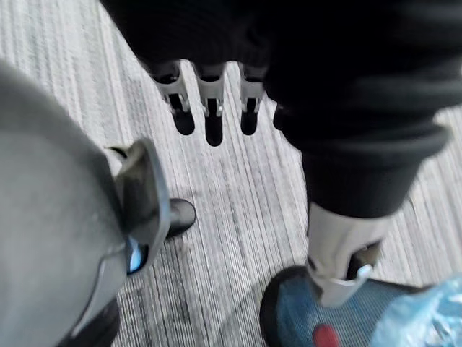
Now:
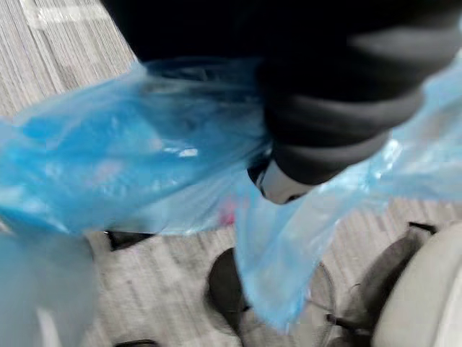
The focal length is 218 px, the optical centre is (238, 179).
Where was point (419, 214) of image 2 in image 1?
out of view
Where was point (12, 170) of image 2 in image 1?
out of view
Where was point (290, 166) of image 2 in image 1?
on the gripper
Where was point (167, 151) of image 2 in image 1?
out of view
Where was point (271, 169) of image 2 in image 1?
moved
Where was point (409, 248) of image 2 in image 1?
out of view
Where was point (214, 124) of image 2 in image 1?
out of view
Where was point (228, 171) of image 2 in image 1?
out of view
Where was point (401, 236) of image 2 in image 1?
out of view
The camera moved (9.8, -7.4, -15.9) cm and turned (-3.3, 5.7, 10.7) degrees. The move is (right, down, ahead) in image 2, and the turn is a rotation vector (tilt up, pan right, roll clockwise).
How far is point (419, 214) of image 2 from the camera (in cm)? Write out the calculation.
In image 1: out of view, so can't triangulate
Depth ≈ 117.3 cm
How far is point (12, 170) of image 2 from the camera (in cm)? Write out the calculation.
In image 1: out of view, so can't triangulate
Depth ≈ 10.4 cm
